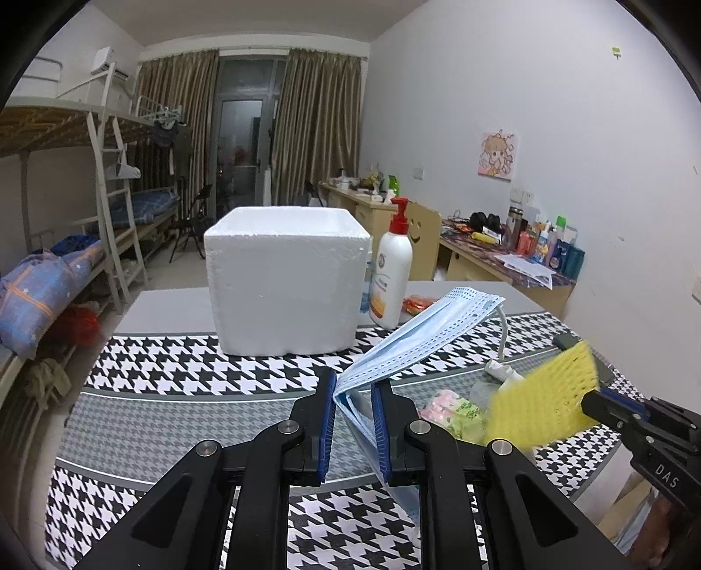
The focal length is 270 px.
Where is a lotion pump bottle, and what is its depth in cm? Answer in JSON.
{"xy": [392, 268], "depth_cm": 37.6}
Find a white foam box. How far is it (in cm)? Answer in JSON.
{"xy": [285, 281], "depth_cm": 28.2}
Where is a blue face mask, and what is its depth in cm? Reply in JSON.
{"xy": [421, 333], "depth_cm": 12.0}
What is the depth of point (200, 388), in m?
0.27
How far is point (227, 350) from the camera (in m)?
0.32
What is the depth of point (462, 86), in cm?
139.5
